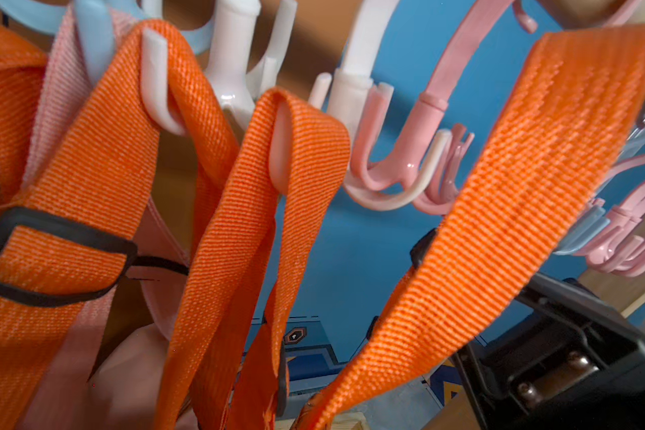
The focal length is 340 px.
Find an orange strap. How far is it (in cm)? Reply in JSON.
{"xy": [565, 122], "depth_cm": 6.5}
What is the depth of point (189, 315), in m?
0.127
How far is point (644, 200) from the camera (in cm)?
23.1
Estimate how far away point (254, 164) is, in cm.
10.9
